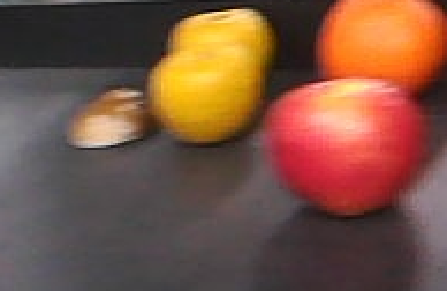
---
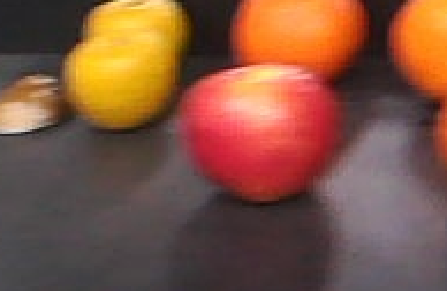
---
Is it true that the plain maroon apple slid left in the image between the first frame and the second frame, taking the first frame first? yes
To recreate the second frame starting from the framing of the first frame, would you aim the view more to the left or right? right
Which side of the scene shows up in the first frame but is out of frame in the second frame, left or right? left
